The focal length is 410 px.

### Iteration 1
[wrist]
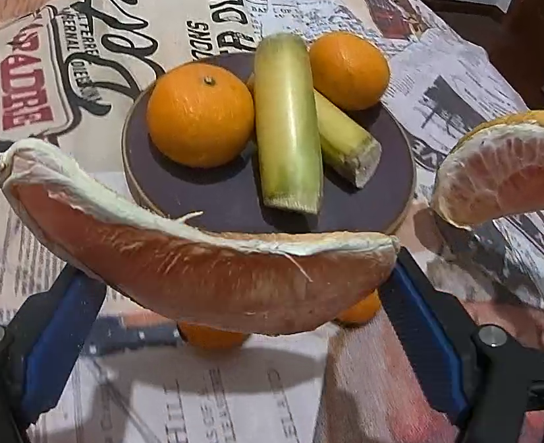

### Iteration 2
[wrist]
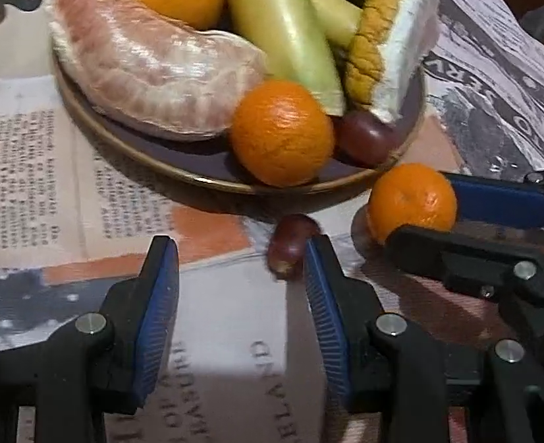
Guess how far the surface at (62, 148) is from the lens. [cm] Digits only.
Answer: 14.8
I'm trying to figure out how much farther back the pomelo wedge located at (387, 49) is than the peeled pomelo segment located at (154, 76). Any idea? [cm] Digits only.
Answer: 2.1
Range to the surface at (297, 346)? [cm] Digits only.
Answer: 13.6
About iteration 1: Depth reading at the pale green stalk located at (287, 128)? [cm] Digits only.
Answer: 22.7
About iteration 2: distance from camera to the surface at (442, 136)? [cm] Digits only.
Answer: 19.9
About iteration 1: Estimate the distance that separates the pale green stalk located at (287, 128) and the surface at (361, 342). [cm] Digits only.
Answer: 12.5
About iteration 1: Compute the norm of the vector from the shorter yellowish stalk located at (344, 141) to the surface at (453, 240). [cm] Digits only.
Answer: 9.8
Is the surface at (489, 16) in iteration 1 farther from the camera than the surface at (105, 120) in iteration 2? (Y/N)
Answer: Y.
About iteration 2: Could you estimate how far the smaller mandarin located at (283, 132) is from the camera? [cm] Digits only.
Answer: 12.6
